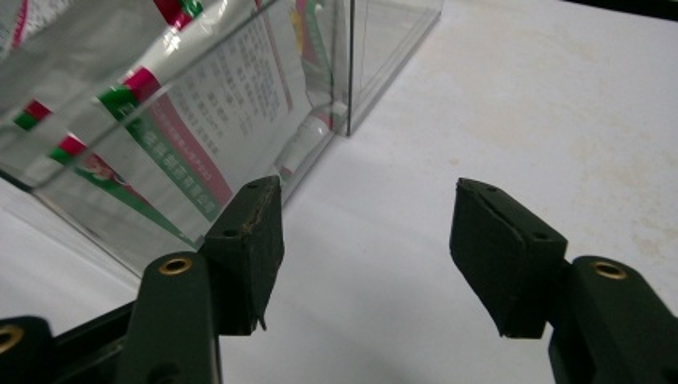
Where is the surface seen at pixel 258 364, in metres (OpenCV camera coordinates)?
(-0.032, 0.069, 0.139)

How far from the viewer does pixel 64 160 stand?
0.09 m

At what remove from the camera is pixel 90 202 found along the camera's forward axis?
9.4 centimetres

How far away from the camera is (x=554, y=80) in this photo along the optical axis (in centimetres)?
26.0

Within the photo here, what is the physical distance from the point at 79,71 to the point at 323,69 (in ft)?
0.38

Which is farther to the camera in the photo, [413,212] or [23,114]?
[413,212]

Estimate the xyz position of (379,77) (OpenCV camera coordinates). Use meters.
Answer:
(0.030, -0.083, 0.254)

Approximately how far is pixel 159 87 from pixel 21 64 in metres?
0.03

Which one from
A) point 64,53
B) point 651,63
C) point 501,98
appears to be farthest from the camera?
point 651,63

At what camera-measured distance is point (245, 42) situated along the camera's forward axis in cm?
11.0

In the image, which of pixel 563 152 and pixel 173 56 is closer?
pixel 173 56

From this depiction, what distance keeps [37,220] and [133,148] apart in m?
0.13

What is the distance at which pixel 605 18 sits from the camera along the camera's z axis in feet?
1.06

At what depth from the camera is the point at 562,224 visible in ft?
0.59

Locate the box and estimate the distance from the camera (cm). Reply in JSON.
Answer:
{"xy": [240, 103], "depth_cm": 11.9}

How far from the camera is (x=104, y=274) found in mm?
161

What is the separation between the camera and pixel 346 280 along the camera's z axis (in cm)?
16.2

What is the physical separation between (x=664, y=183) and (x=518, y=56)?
138mm
